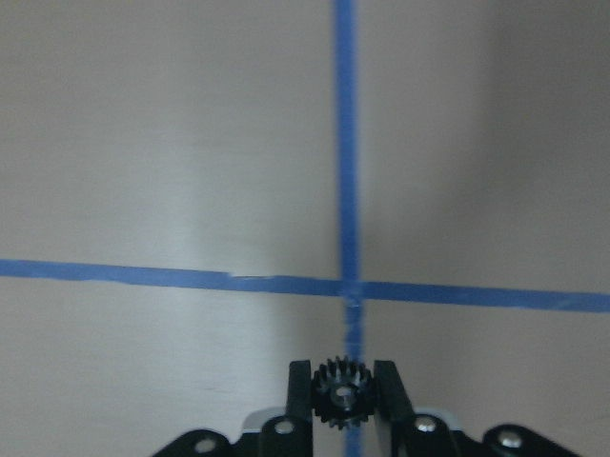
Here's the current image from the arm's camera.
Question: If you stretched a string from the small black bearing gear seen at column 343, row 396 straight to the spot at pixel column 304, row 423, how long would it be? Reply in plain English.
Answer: Looks like 0.022 m.

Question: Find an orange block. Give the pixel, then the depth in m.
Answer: I can't see the orange block here.

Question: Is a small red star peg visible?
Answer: Nope

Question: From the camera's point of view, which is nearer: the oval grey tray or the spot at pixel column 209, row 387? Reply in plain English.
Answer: No oval grey tray in view, so I can't say.

